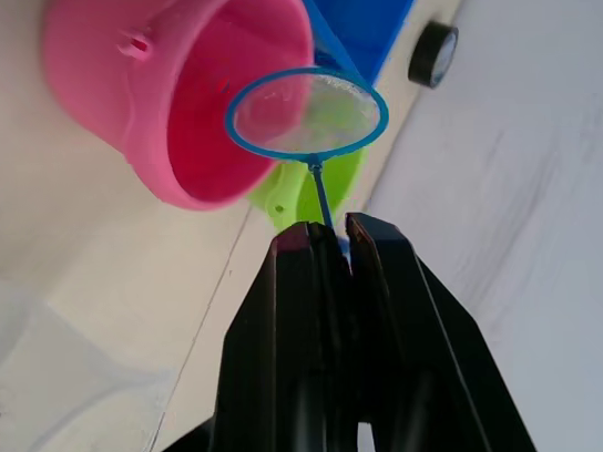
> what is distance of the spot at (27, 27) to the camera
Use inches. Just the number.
7.3
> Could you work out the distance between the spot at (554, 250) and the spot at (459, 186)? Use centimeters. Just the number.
17.9
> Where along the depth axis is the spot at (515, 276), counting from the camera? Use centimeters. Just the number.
70.8
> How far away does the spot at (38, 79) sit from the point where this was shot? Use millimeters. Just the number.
201
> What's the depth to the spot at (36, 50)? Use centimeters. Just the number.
19.4
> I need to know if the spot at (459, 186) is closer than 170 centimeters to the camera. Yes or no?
yes
